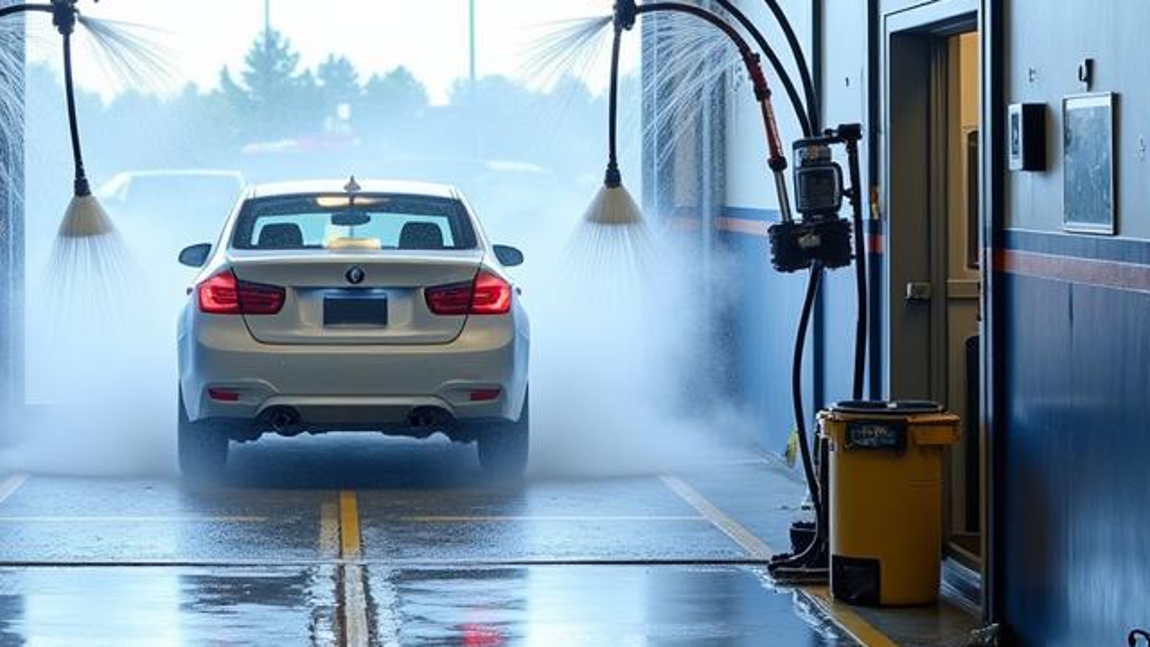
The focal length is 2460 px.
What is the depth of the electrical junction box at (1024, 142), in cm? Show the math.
Edges: (1026, 101), (1027, 173)
Actual span ≈ 24.2 cm
Span in the image = √((1027 − 1026)² + (173 − 101)²) = 72 px
Depth = focal length × actual span ÷ span in the image = 2460 × 24.2 ÷ 72 = 826.8 cm
